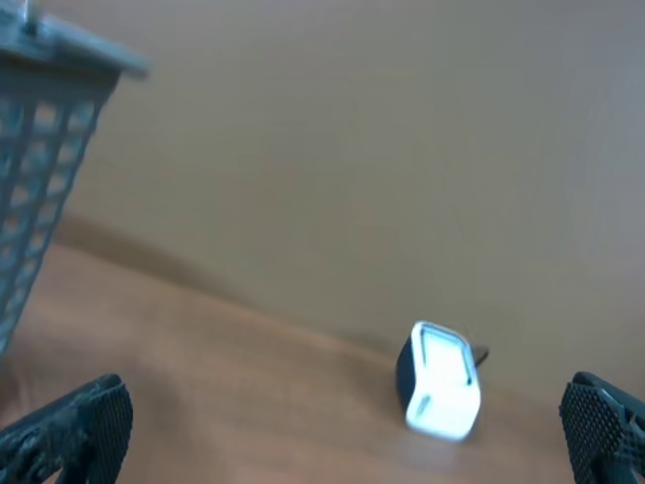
**Using the camera on my hand, how far up or down is the grey plastic lattice basket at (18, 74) from where I point? Roughly is fine. Spell it out.**
fifty-six millimetres up

**what's the forward distance to the grey plastic lattice basket from the fingertips along the tool axis
Roughly is fine. Spell it out.**
one hundred twenty-seven millimetres

**The grey plastic lattice basket sits on which side of the fingers, left or right?**
left

